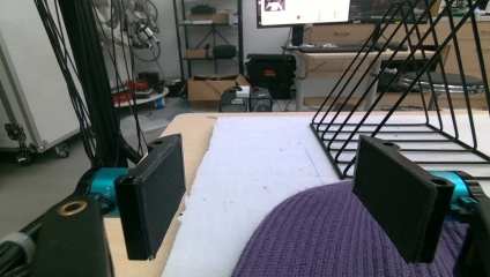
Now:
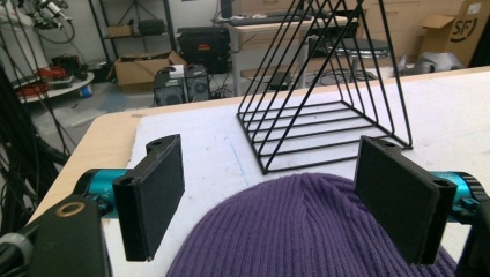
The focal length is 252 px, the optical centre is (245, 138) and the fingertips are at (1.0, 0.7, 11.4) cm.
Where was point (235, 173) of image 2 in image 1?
[310, 173]
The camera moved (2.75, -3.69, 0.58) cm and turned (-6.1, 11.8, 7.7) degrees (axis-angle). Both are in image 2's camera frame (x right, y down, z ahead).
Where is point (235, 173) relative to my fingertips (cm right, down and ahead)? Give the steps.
Match in image 1: (310, 173)
Lens distortion: small
Without the rotation = (310, 173) rotated by (6.1, -11.8, -7.7) degrees = (259, 140)
Shift in y = 140 - 173 = -33 px
Pixels from centre = 140 - 138 = 2 px
Depth = (focal length × move down - pixels from centre × move ahead) / shift = (252 × (-3.69) - 2 × 0.58) / (-33) = (-929.88 - 1.16) / (-33) = -931.04 / (-33) = 28.2 cm
Right of the camera = (x - centre x) × depth / focal length = (235 - 245) × 28.2 / 252 = -1.1 cm
Down from the camera = (y - centre y) × depth / focal length = (173 - 138) × 28.2 / 252 = 3.9 cm
Offset = (right, down, depth) - fingertips = (-1.1, 3.9, 28.2) - (1.0, 0.7, 11.4) = (-2.1, 3.2, 16.8) cm
Between the fingers? no
